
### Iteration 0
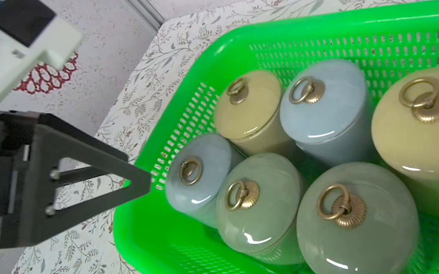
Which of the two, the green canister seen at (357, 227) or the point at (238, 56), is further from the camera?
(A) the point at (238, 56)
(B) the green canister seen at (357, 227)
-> A

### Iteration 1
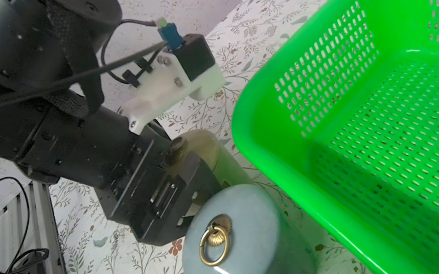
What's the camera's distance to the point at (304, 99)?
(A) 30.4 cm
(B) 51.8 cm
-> A
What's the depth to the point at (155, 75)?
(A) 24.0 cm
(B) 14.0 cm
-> A
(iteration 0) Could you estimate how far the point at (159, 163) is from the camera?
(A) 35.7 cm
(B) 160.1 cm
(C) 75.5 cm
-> A
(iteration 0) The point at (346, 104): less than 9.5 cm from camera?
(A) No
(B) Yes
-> A
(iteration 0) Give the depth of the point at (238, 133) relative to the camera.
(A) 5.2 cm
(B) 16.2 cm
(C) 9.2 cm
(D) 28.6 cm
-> D
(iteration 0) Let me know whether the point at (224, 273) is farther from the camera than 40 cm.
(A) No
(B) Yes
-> A
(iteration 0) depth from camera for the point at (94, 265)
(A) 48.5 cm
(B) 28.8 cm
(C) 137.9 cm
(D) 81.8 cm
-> A
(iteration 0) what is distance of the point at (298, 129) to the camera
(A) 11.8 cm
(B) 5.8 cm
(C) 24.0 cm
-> C
